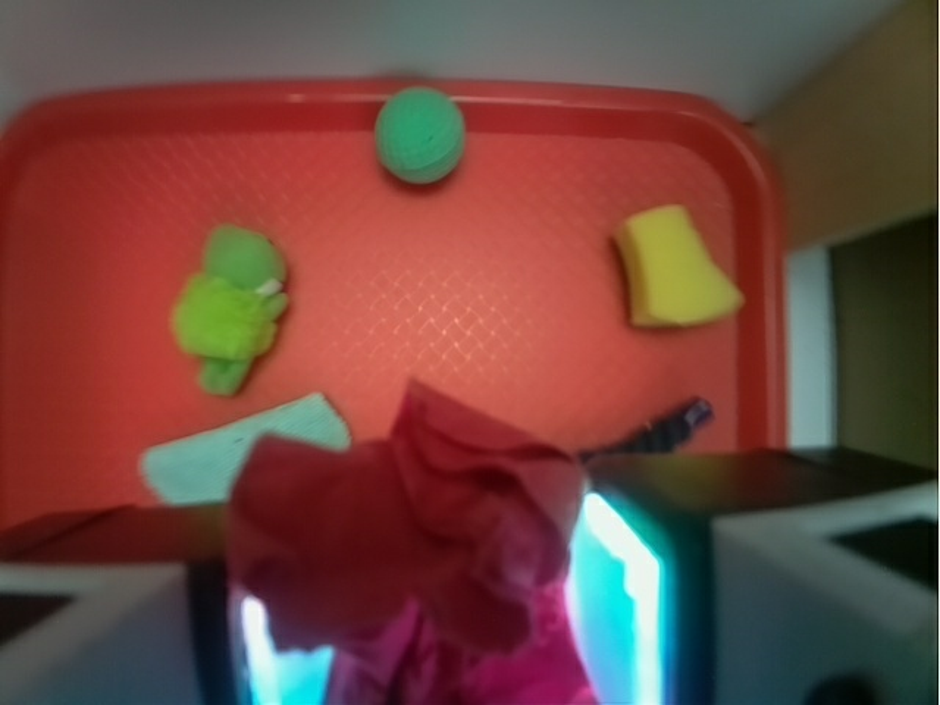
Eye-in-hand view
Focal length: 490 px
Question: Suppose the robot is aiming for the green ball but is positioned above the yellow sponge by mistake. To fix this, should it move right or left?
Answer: left

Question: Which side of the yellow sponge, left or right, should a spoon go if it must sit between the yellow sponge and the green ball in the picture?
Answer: left

